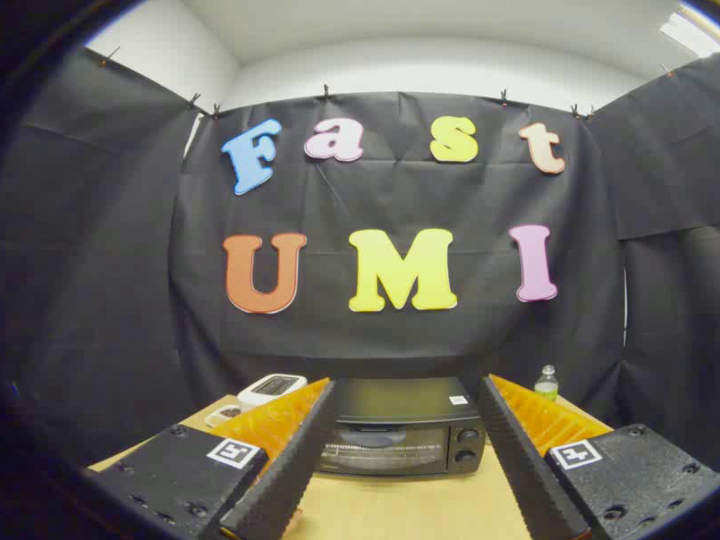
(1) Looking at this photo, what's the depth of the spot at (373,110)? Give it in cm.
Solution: 110.8 cm
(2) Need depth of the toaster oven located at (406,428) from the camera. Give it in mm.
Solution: 391 mm
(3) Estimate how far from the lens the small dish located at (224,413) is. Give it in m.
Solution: 0.670 m
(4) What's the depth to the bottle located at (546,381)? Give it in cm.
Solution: 50.8 cm
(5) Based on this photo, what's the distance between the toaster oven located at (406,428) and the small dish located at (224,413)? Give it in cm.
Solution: 56.7 cm
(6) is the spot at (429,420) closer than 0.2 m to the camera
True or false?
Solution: false
